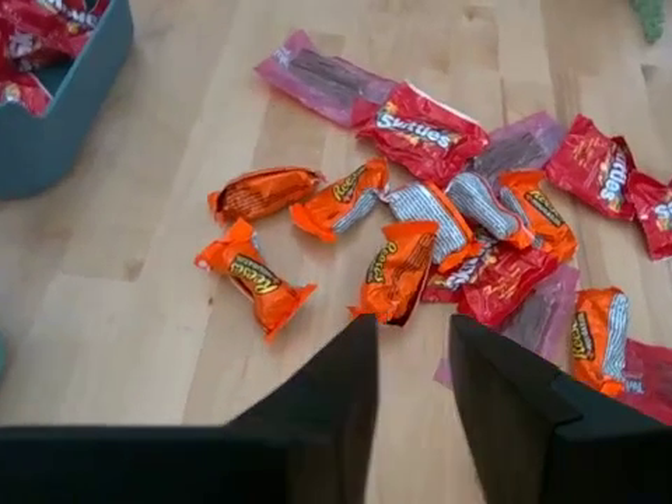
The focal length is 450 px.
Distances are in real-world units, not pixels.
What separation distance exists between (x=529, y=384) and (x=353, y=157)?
0.925 feet

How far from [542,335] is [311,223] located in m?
0.160

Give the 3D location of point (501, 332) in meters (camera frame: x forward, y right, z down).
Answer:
(0.271, 0.103, 0.050)

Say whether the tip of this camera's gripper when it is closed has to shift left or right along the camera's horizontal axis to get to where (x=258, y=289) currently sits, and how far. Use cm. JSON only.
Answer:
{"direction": "left", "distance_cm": 6.3}

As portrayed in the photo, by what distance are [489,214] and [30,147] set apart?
27.4 cm

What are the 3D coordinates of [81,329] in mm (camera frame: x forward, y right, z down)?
(266, -141, 44)

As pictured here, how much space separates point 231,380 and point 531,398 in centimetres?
21.7

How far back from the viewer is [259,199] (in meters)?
0.293

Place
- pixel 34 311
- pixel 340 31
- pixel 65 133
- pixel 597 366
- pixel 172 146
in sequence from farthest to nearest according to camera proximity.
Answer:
1. pixel 340 31
2. pixel 172 146
3. pixel 65 133
4. pixel 34 311
5. pixel 597 366

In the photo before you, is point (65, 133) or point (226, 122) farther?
point (226, 122)

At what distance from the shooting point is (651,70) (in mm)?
399

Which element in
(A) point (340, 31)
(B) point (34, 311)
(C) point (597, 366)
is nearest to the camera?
(C) point (597, 366)

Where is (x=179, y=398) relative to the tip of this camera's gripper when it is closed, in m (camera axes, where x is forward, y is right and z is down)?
(0.142, -0.104, 0.058)

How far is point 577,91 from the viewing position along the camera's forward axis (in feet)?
1.248

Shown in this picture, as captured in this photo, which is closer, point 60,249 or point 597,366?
point 597,366

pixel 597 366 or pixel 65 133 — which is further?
pixel 65 133

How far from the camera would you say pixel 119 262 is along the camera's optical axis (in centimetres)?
28.6

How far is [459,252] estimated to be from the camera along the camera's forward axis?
0.281 m

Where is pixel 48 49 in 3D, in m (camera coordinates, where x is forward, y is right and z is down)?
(0.337, -0.200, -0.142)

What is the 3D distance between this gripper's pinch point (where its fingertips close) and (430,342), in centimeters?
16.9

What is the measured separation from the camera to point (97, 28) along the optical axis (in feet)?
1.001

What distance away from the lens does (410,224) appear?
0.919ft

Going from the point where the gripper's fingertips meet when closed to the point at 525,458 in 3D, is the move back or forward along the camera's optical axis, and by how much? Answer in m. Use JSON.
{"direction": "back", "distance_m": 0.045}

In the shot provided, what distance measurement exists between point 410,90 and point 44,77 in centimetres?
26.8

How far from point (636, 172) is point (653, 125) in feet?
0.275

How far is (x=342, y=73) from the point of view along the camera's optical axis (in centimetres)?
36.9

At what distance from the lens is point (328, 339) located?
268mm
